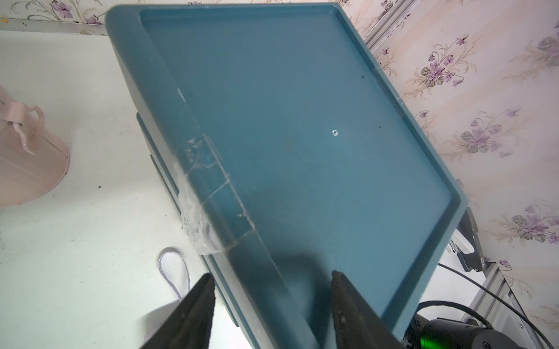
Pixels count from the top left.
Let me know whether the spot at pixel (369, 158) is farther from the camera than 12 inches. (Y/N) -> N
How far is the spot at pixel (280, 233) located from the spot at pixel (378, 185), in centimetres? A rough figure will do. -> 8
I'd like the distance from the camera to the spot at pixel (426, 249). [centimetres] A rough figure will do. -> 14
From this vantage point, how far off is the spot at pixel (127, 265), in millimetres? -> 241
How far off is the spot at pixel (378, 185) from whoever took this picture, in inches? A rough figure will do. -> 5
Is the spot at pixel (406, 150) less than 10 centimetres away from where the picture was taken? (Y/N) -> N
